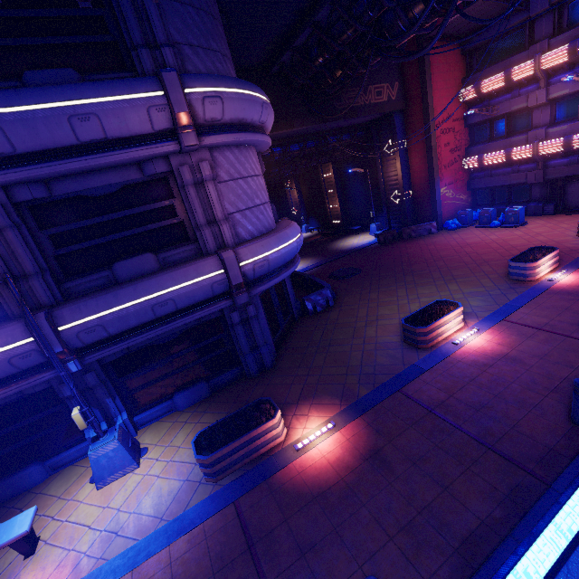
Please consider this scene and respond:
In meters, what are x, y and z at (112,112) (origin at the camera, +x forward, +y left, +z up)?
(6.77, 4.14, 4.14)

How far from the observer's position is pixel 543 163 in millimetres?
18859

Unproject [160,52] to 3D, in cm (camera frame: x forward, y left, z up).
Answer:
(762, 340, 623)

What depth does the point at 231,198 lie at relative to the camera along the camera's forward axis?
372 inches

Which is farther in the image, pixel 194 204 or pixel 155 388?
pixel 155 388

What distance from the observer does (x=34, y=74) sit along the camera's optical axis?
672 centimetres

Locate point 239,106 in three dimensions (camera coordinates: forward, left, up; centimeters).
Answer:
(838, 145, 530)

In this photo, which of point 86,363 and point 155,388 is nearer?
point 86,363

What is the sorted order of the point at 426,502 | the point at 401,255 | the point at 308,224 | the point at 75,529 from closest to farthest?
the point at 426,502
the point at 75,529
the point at 401,255
the point at 308,224

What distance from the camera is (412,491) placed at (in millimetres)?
5645

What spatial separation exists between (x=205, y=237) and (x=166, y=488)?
675 cm

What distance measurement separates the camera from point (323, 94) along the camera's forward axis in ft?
56.0

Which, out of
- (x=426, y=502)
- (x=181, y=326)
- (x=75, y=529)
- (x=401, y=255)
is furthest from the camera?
(x=401, y=255)

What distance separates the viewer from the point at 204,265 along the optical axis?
8469 mm

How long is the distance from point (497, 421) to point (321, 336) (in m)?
6.50

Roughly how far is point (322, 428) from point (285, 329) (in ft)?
18.9

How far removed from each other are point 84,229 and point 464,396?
1108 cm

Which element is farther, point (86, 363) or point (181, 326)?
point (181, 326)

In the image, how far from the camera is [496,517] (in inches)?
194

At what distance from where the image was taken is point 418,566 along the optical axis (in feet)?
15.1

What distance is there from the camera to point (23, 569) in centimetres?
613

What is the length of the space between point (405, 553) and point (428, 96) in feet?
79.2

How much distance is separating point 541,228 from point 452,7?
13.8 m
